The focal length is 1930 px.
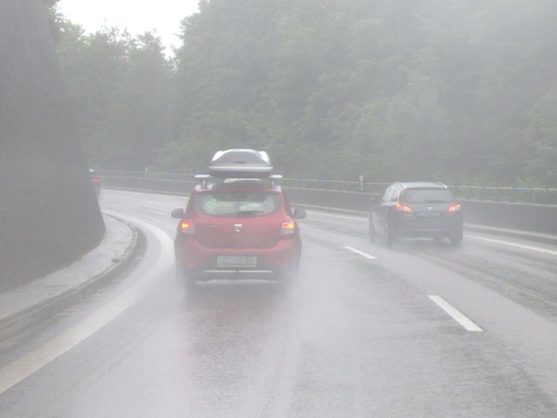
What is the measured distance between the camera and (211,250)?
24924 mm

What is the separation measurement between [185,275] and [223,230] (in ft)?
2.48

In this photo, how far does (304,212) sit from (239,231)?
0.90 meters

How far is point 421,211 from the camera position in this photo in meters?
43.4

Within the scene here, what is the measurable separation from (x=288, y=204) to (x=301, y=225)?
14.6 inches

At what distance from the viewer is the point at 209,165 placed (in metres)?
25.0

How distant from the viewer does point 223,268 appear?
2495 cm

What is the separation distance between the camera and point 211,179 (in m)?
25.8

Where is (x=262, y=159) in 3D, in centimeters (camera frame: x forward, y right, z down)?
(2520, -21, -64)

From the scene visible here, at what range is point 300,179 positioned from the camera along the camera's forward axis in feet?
85.2

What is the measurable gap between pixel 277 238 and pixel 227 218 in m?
0.72

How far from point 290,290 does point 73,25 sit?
36.6m

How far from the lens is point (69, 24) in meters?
60.2

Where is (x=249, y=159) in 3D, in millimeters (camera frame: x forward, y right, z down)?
(25195, -373, -644)

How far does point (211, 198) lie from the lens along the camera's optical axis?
25188 millimetres

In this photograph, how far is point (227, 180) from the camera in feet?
84.1

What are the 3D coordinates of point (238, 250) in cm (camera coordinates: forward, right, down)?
(2495, -53, 53)

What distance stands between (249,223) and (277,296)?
1.01 metres
